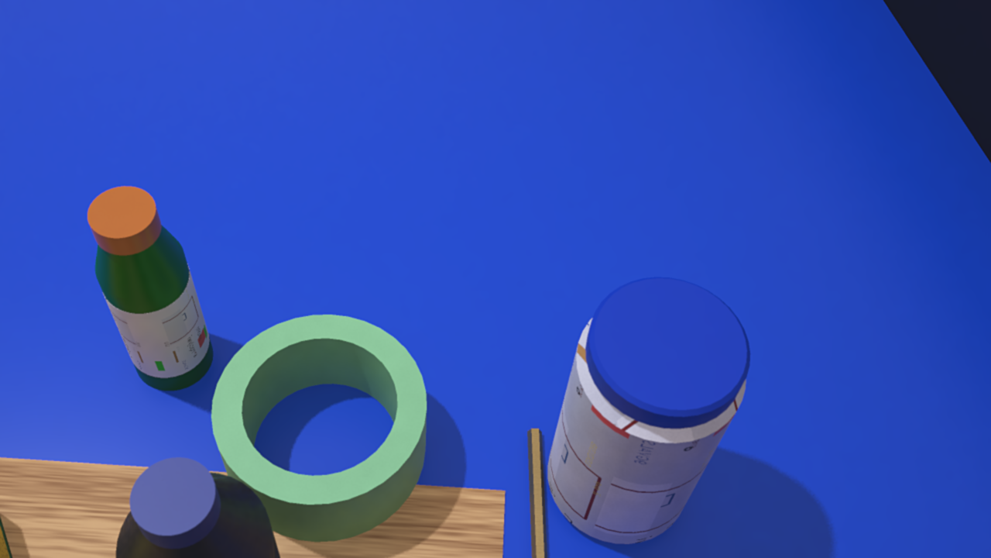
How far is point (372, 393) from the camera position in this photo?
0.571 meters

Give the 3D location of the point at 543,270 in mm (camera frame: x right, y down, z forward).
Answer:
(29, -5, 633)

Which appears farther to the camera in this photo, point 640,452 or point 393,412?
point 393,412

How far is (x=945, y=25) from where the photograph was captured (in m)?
0.731

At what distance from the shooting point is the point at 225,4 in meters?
0.746

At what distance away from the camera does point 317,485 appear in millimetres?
492

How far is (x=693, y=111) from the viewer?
0.717 m

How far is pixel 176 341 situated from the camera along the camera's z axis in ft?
1.753

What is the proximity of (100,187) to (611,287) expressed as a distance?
0.319 meters

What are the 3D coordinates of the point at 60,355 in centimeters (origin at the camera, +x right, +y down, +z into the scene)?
(-24.0, 4.2, 57.8)

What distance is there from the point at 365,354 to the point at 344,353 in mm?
14

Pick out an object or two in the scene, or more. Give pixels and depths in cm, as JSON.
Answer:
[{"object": "jar", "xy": [646, 407], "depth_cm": 42.4}, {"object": "bottle", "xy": [149, 290], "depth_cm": 49.5}]

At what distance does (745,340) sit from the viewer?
444 mm

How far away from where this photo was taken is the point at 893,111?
0.730 m

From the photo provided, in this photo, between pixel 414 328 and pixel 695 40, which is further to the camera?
pixel 695 40

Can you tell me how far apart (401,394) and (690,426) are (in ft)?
0.513

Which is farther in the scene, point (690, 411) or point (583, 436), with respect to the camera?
point (583, 436)

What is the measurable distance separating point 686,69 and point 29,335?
18.13 inches
